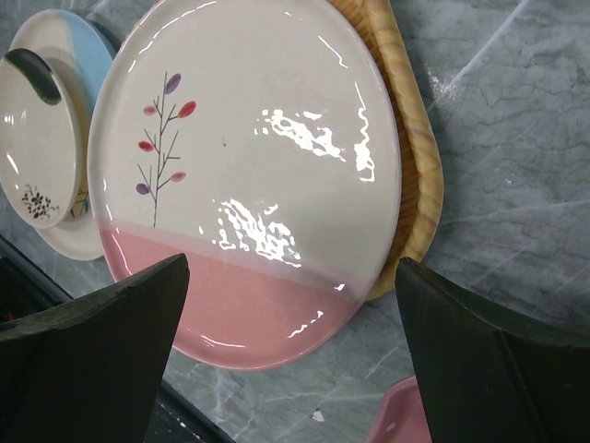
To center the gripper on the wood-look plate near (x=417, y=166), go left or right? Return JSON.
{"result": "right"}

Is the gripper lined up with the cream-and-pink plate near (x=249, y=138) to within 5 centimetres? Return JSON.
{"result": true}

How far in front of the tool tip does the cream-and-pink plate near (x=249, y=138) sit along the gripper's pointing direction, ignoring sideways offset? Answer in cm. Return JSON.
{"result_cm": 7.1}

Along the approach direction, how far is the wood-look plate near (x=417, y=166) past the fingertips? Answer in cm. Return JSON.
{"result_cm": 3.4}

